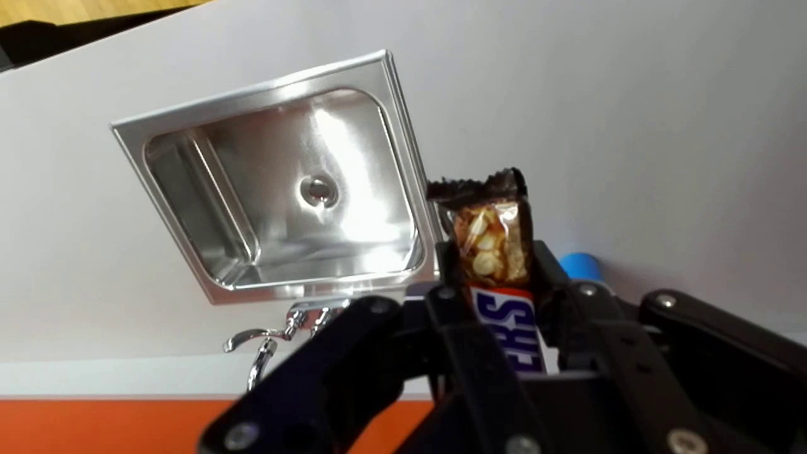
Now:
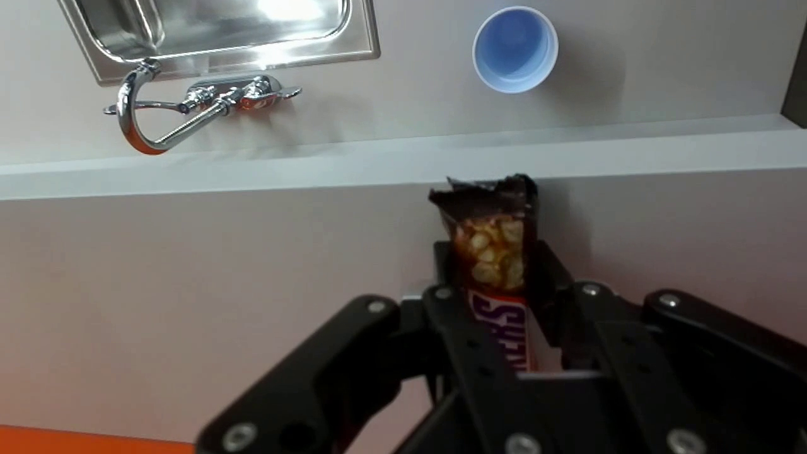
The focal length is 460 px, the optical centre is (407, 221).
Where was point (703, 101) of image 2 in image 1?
[771, 318]
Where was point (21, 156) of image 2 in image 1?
[146, 352]
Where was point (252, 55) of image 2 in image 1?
[340, 285]
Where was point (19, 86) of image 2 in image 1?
[146, 305]
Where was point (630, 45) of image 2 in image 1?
[691, 276]
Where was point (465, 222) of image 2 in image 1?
moved
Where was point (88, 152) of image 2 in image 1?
[201, 350]
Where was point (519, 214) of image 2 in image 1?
moved
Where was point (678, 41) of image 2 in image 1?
[738, 273]
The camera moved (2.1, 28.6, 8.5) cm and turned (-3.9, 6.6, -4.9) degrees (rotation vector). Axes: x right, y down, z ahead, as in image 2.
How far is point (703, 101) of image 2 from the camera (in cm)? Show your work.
Same point in image 1: (771, 318)
Lens distortion: small
Corrected for the turn = (771, 318) rotated by (3.9, -6.6, 4.9) degrees = (681, 305)
Parallax in y = 305 − 101 = 204 px
Pixels from centre = 305 − 221 = 84 px
Depth = (focal length × move down − pixels from centre × move ahead) ÷ parallax = (460 × 28.6 − 84 × 8.5) ÷ 204 = (13156 − 714) ÷ 204 = 12442 ÷ 204 = 61.0 cm
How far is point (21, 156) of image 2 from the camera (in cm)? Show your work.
Same point in image 1: (146, 352)
Lens distortion: small
Corrected for the turn = (146, 352) rotated by (3.9, -6.6, 4.9) degrees = (66, 301)
Parallax in y = 301 − 156 = 145 px
Pixels from centre = 301 − 221 = 80 px
Depth = (focal length × move down − pixels from centre × move ahead) ÷ parallax = (460 × 28.6 − 80 × 8.5) ÷ 145 = (13156 − 680) ÷ 145 = 12476 ÷ 145 = 86.0 cm
